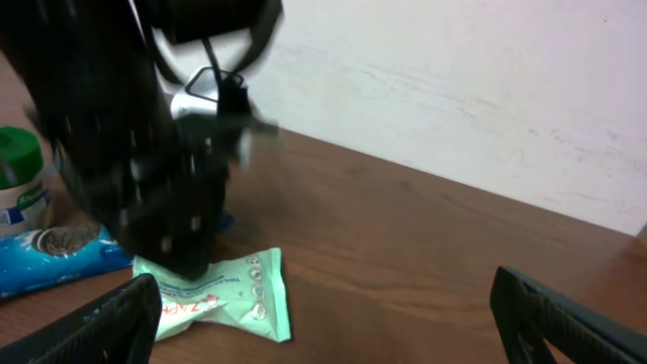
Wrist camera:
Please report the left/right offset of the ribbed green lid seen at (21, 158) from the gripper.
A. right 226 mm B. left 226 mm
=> B
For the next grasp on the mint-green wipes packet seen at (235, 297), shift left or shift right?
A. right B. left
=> B
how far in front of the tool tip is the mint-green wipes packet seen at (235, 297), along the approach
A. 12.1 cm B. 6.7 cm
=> A
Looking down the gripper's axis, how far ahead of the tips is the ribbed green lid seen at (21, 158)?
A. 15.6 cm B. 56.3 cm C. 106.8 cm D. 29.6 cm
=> A
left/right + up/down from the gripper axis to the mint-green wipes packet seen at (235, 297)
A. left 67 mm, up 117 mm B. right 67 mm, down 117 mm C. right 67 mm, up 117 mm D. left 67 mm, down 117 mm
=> D
